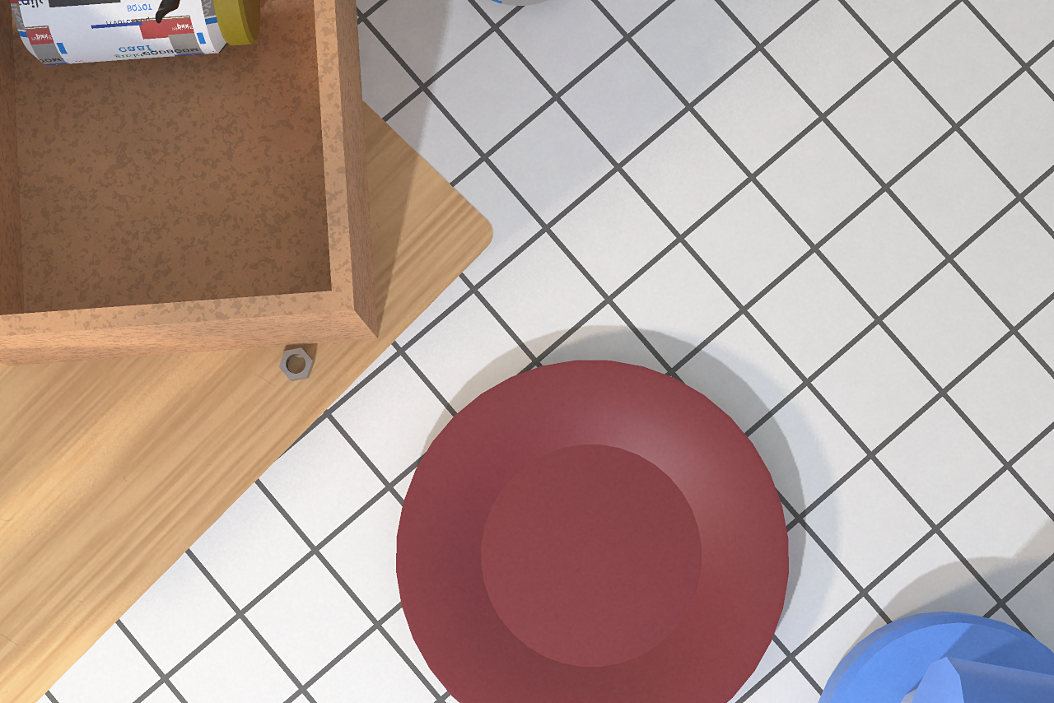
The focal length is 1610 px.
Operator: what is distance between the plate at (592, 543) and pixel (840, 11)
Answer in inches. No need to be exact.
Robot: 13in
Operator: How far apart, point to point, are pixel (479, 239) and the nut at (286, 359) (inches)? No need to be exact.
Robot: About 5in apart.
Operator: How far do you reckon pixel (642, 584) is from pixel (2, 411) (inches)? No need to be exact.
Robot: roughly 14in
